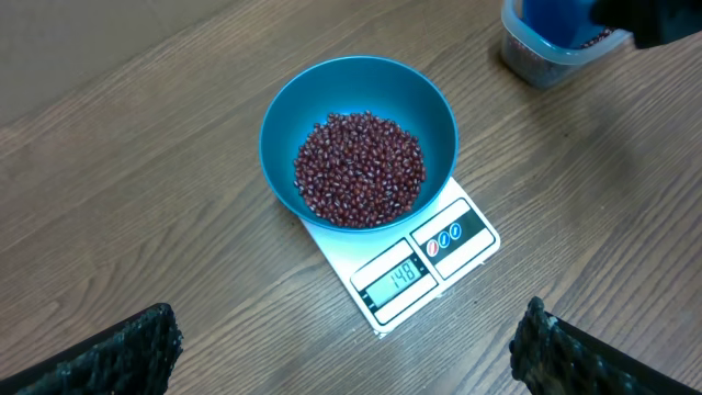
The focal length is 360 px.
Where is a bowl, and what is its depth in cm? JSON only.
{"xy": [287, 99], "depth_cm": 32.7}
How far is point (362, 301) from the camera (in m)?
0.334
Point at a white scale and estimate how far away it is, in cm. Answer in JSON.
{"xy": [422, 269], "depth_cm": 34.2}
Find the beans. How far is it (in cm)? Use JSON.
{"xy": [359, 167], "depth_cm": 33.9}
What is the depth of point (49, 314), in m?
0.363
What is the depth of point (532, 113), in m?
0.416
